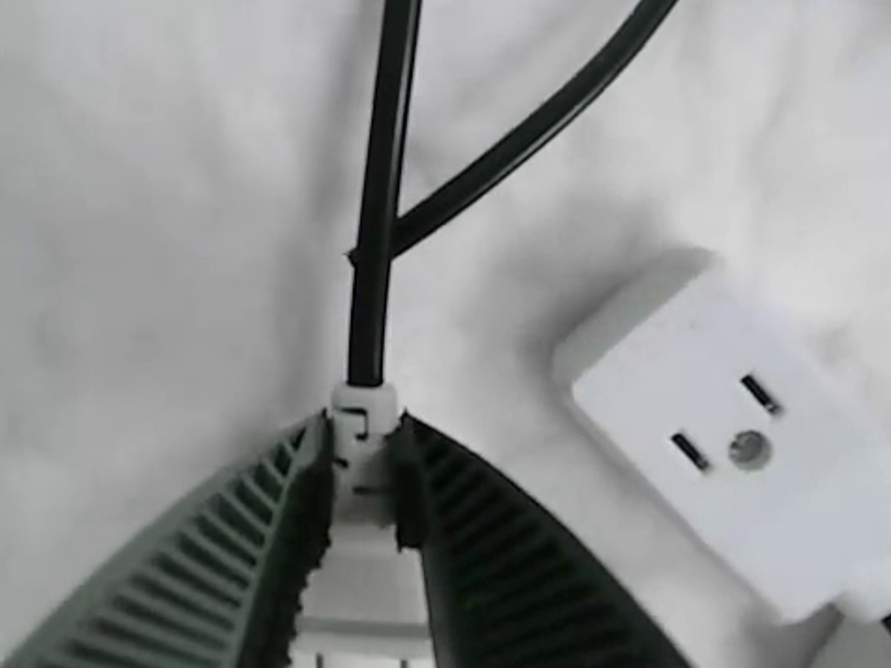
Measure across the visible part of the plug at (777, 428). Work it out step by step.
True size ~ 3.2 cm
Edge pixels: (683, 523), (829, 377)
Size in the image = sqrt((829 - 683)**2 + (523 - 377)**2) = 206 px
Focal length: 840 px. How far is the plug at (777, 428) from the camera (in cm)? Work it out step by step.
Distance = focal length * true size / size in the image = 840 * 3.2 / 206 = 13.0 cm
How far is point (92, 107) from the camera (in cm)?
14.1
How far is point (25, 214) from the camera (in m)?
0.145
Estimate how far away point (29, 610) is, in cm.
15.8
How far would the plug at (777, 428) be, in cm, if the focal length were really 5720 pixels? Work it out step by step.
Distance = focal length * true size / size in the image = 5720 * 3.2 / 206 = 88.9 cm
